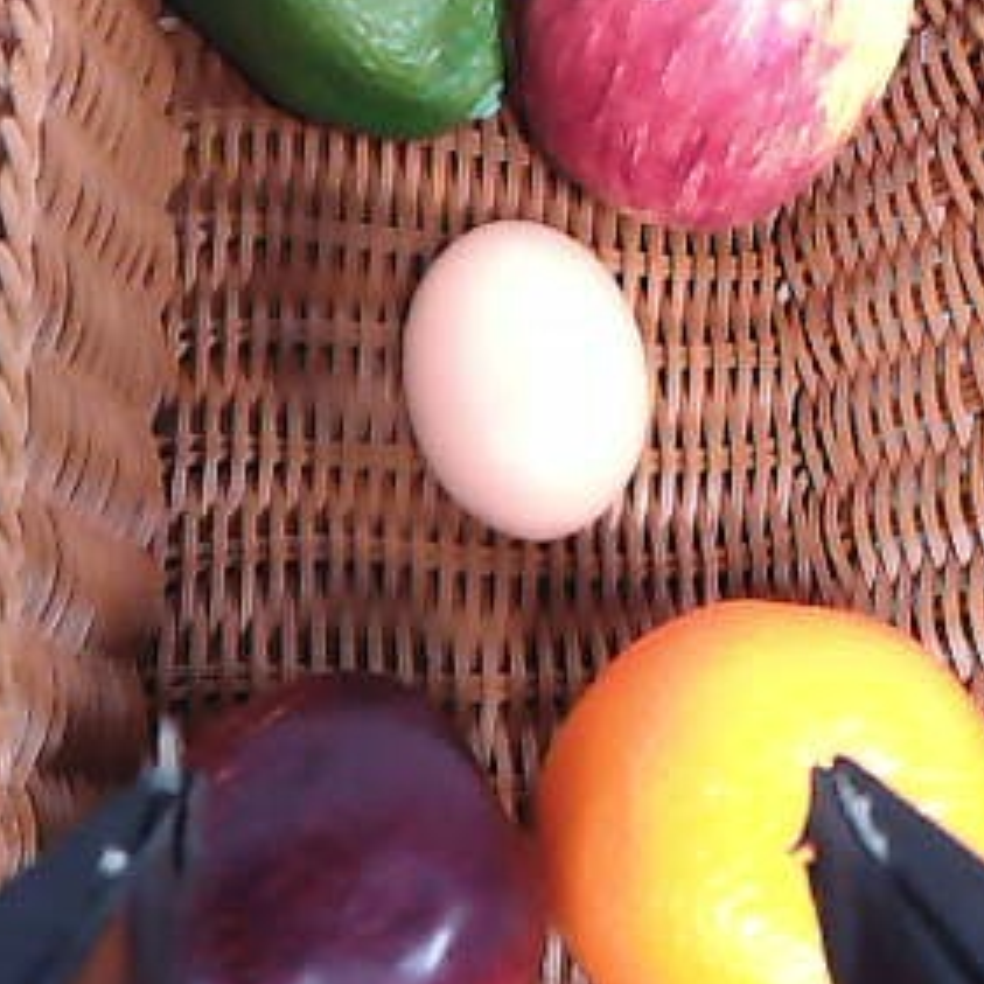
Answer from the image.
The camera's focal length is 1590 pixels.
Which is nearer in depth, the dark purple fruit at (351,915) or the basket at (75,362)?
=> dark purple fruit
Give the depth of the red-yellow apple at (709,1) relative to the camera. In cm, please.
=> 27.4
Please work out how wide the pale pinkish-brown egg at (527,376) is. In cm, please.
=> 4.4
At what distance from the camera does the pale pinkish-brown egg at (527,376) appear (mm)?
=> 275
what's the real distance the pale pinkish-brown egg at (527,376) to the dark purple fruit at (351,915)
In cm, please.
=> 9.9
